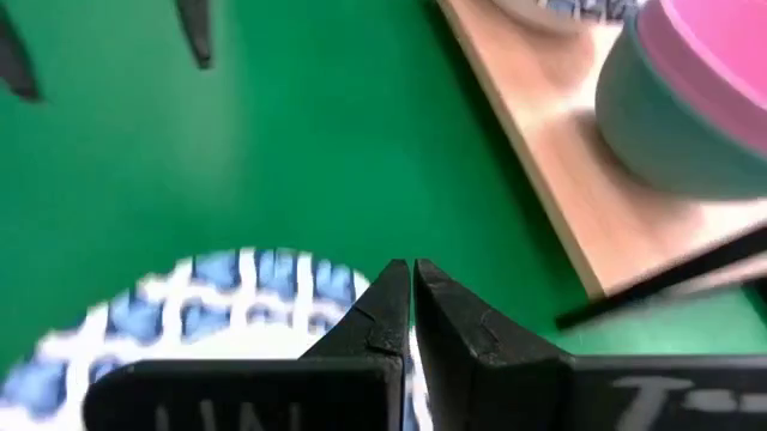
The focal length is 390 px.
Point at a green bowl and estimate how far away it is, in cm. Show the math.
Position in the image: (669, 145)
Opposite edges: (605, 64), (729, 197)
Size in the image = √((729 - 605)² + (197 - 64)²) = 182 px
True size ≈ 10.7 cm
Depth = focal length × true size / size in the image = 390 × 10.7 / 182 = 22.9 cm
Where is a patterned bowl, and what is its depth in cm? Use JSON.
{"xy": [265, 297], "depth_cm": 18.8}
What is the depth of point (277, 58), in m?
0.315
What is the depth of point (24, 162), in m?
0.220
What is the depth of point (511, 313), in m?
0.249
